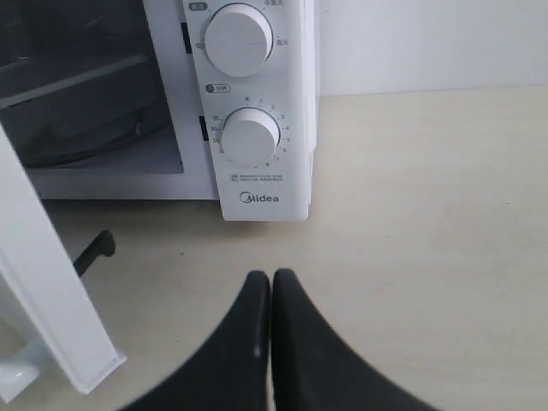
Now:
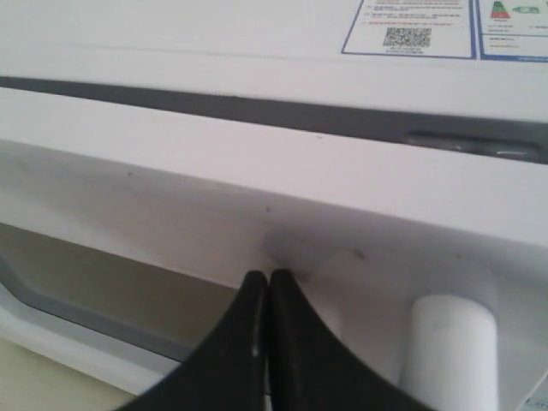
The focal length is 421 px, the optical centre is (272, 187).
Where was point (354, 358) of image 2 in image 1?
on the gripper
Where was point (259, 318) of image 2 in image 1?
on the gripper
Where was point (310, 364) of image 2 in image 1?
on the gripper
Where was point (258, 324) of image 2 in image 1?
on the gripper
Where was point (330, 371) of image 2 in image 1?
on the gripper
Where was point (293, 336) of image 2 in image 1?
on the gripper
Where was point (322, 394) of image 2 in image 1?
on the gripper
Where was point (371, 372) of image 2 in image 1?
on the gripper
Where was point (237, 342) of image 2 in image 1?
on the gripper
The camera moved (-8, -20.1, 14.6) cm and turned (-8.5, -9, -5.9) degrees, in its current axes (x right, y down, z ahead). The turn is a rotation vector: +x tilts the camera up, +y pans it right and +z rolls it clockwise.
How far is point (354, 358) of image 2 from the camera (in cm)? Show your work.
Match in image 1: it moves with the camera, so can't triangulate
Depth by eye ~ 7.5 cm
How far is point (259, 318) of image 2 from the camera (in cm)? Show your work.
Match in image 1: it moves with the camera, so can't triangulate
Depth by eye ~ 8.9 cm
